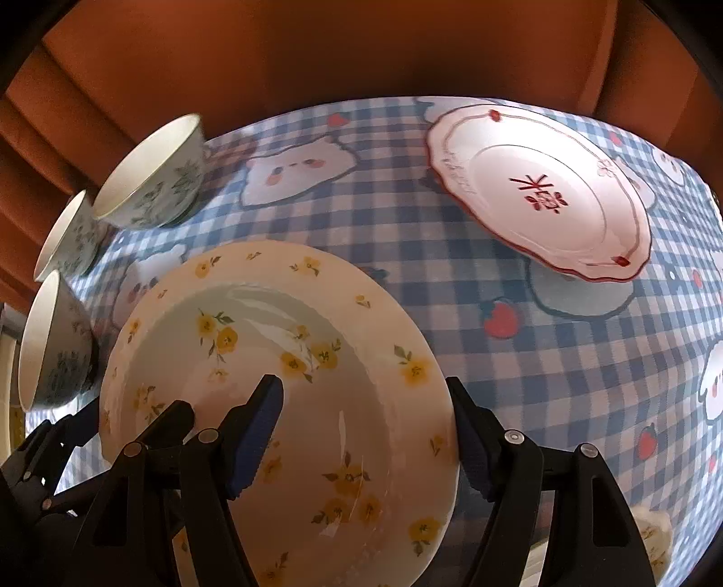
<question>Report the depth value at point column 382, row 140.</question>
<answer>It's 20.4 cm away.</answer>
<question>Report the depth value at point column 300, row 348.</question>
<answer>It's 12.2 cm away.</answer>
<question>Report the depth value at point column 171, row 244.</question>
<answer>It's 19.6 cm away.</answer>
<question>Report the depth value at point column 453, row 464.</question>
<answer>It's 7.9 cm away.</answer>
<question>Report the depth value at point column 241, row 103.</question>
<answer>It's 22.5 cm away.</answer>
